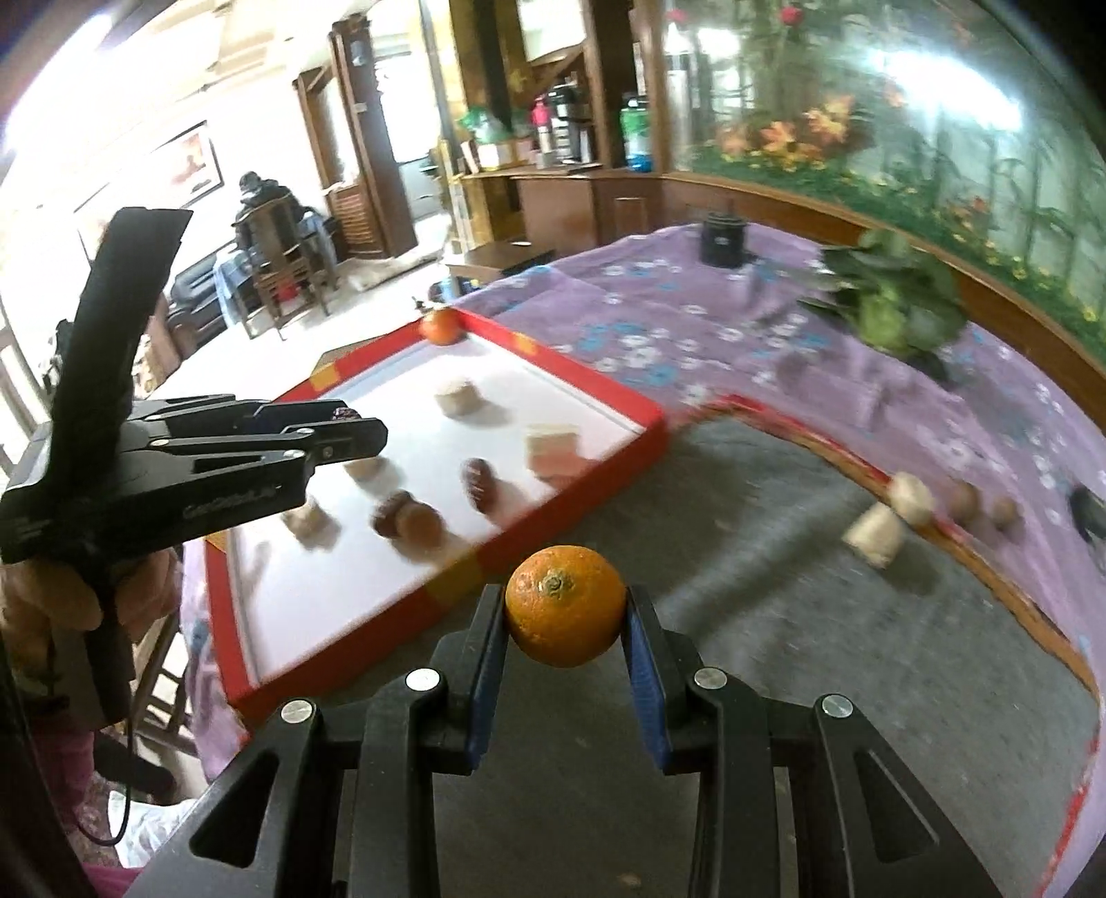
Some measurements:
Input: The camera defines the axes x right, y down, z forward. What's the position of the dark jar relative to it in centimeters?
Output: (19.6, -29.9, 41.2)
